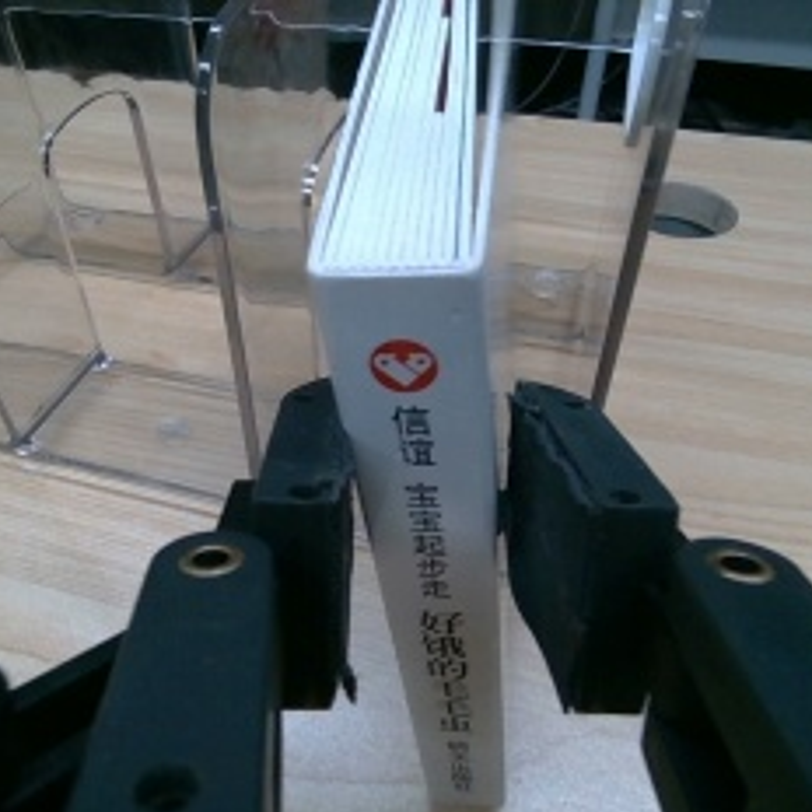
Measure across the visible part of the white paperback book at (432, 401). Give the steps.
Actual size ≈ 1.6 cm
Endpoints: (342, 403), (496, 401)
Apparent size = √((496 − 342)² + (403 − 401)²) = 154 px
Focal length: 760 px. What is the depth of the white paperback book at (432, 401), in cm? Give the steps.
Distance = focal length × actual size / apparent size = 760 × 1.6 / 154 = 7.9 cm
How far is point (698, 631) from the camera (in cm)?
6.5
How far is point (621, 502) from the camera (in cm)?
7.5
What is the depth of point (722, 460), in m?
0.224
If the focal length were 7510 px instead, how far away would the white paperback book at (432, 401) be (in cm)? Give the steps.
Distance = focal length × actual size / apparent size = 7510 × 1.6 / 154 = 78.0 cm
